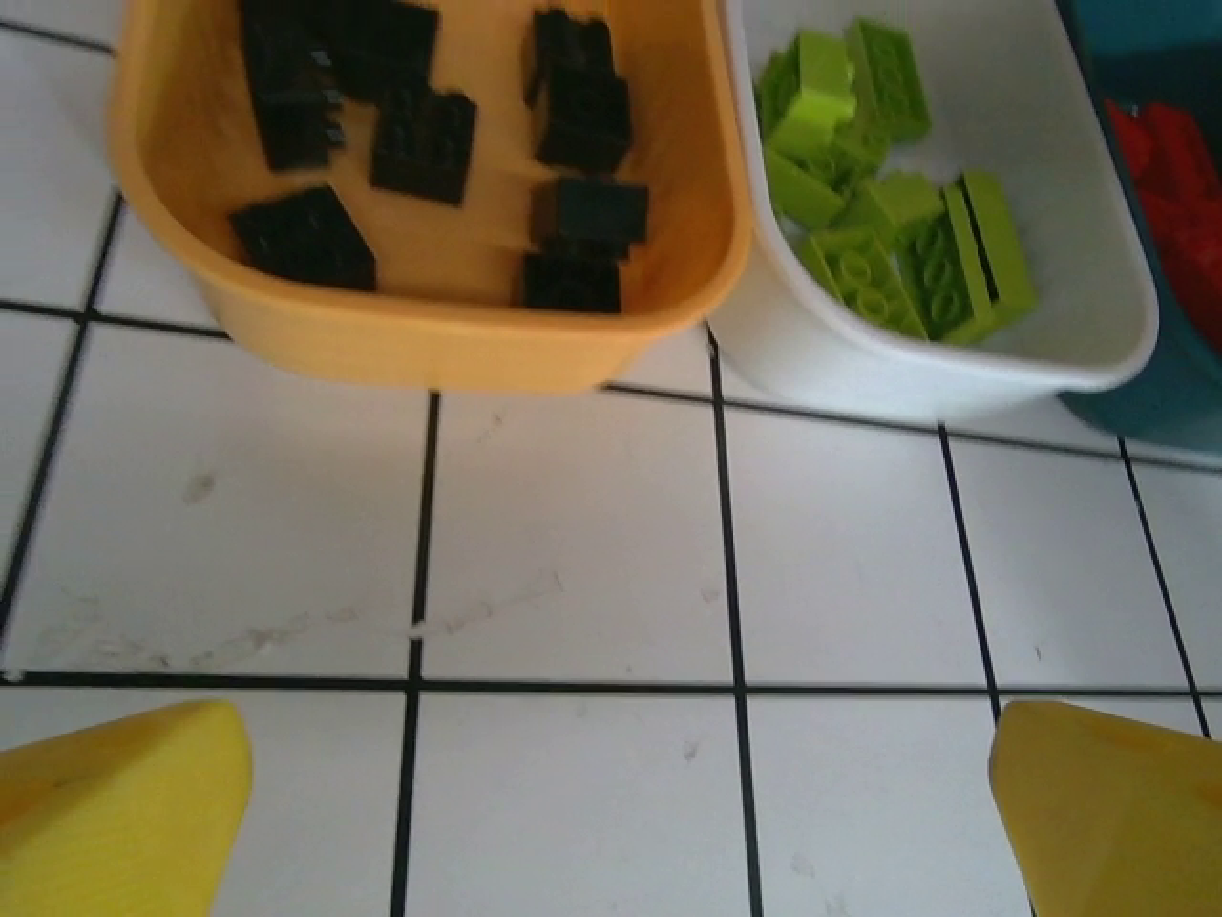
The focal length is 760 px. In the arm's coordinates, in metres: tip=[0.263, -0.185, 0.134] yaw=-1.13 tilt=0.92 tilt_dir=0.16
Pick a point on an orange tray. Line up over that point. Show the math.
Orange tray: at (443, 325)
Where the gripper would land: (454, 765)
Gap right in the image ≈ -0.022 m
Gap up in the image ≈ 0.094 m
Image right, in the arm's axes = (cos(yaw), sin(yaw)) = (cos(-1.13), sin(-1.13)) = (0.427, -0.904)
Image up, in the arm's axes = (-sin(yaw), cos(yaw)) = (0.904, 0.427)
Move = gap right × image right + gap up × image up = -0.022 × (0.427, -0.904) + 0.094 × (0.904, 0.427) = (0.076, 0.060) m
Goal = tip + move = (0.263, -0.185) + (0.076, 0.060) = (0.339, -0.125) m
Length of the move = √(0.076² + 0.060²) = 0.097 m
Lined up already (within 0.02 m)? 0.097 ≥ 0.02, so no
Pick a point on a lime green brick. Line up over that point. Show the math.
Lime green brick: at (888, 86)
Where the gripper would land: (454, 765)
Gap right in the image ≈ 0.170 m
Gap up in the image ≈ 0.295 m
Image right, in the arm's axes = (cos(yaw), sin(yaw)) = (cos(-1.13), sin(-1.13)) = (0.427, -0.904)
Image up, in the arm's axes = (-sin(yaw), cos(yaw)) = (0.904, 0.427)
Move = gap right × image right + gap up × image up = 0.170 × (0.427, -0.904) + 0.295 × (0.904, 0.427) = (0.339, -0.028) m
Goal = tip + move = (0.263, -0.185) + (0.339, -0.028) = (0.602, -0.213) m
Length of the move = √(0.339² + (-0.028)²) = 0.340 m
Lined up already (within 0.02 m)? 0.340 ≥ 0.02, so no
